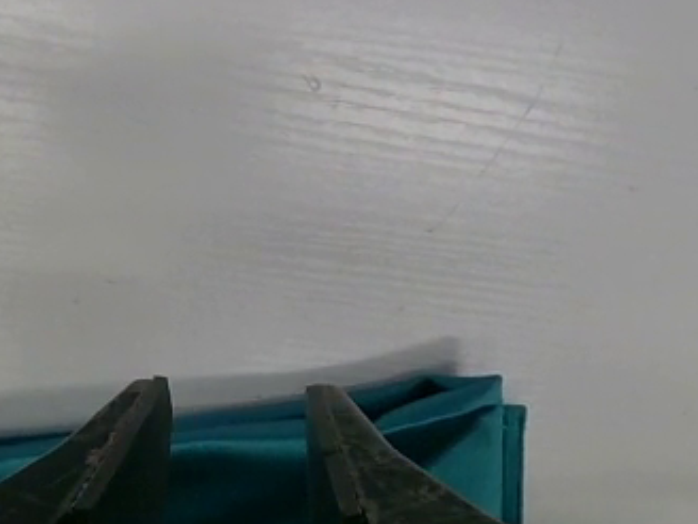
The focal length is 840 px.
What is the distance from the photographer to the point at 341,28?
244 millimetres

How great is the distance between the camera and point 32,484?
8.9 centimetres

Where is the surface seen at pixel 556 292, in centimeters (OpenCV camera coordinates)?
(6.7, 1.0, 27.9)

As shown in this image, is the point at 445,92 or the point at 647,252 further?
the point at 647,252

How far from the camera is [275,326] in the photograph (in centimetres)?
25.5

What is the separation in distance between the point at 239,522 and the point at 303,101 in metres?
0.129

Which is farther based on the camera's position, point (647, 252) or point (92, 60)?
point (647, 252)

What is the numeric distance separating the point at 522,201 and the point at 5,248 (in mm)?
157

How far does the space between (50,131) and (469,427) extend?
0.157 meters

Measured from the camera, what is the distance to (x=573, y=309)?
282mm

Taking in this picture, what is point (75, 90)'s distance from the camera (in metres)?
0.226

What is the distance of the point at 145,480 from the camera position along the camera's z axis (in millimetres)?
94

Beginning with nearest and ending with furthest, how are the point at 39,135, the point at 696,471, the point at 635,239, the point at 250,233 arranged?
the point at 39,135 < the point at 250,233 < the point at 635,239 < the point at 696,471

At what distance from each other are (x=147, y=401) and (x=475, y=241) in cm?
15.8

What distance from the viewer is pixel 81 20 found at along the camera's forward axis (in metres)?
0.223

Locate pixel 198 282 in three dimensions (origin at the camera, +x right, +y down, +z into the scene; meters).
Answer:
(-0.045, 0.006, 0.245)

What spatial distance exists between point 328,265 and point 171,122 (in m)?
0.063

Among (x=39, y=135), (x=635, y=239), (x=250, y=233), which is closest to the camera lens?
(x=39, y=135)

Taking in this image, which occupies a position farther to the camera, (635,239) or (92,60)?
(635,239)

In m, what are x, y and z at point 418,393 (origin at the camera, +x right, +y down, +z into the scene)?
(0.022, 0.042, 0.269)

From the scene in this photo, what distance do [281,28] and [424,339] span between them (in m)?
0.105

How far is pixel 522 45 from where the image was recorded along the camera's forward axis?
260mm

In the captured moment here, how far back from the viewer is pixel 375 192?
25.5 centimetres
